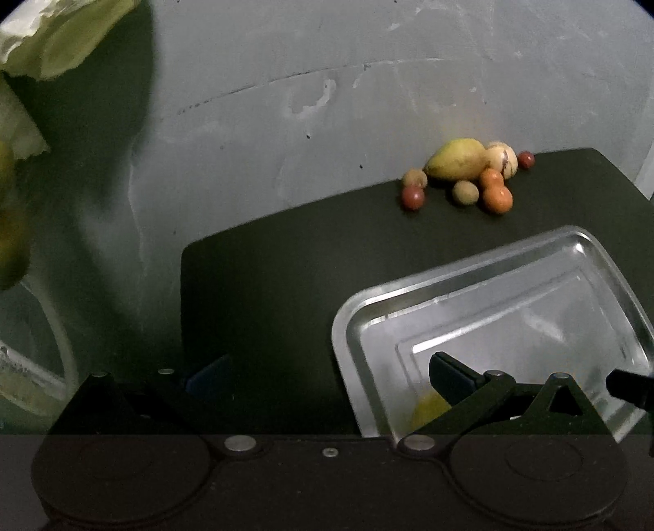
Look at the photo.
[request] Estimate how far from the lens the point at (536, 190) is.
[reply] 30.6 cm
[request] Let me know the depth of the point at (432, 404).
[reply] 19.6 cm
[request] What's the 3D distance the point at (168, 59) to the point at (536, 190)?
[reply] 40.0 cm
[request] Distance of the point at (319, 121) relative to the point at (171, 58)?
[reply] 14.2 cm
